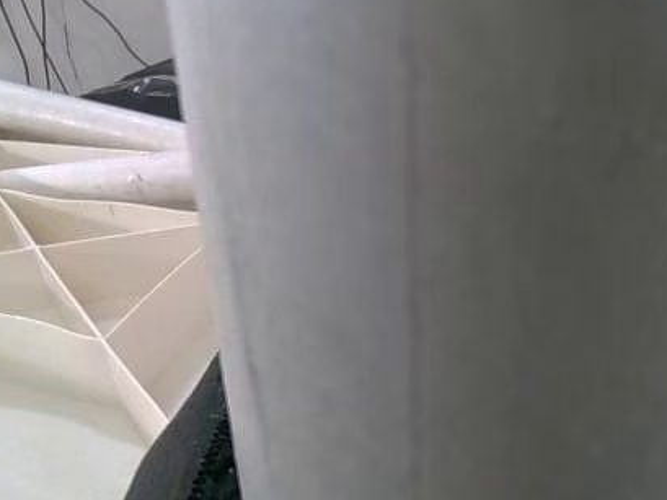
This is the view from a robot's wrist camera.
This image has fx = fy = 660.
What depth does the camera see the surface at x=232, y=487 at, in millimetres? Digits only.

65

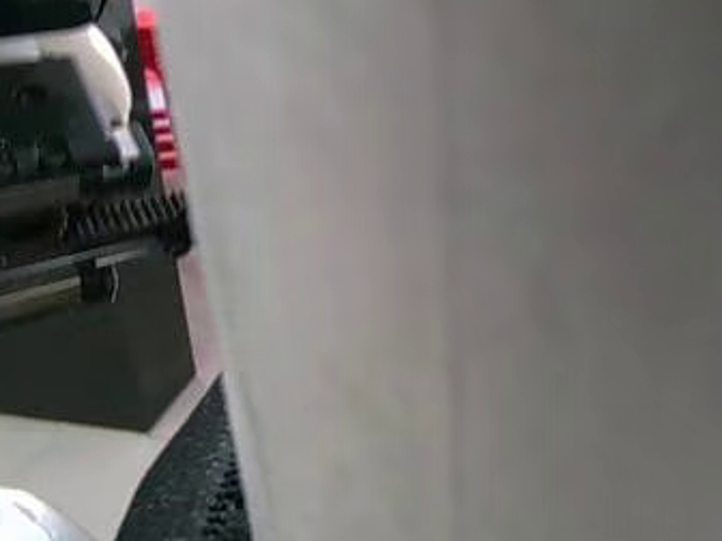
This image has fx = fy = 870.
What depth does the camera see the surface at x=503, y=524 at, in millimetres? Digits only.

60

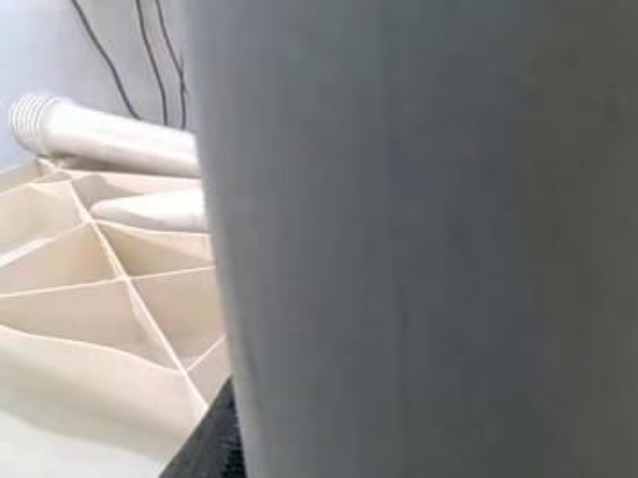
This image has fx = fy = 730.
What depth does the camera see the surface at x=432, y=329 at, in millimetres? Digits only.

52

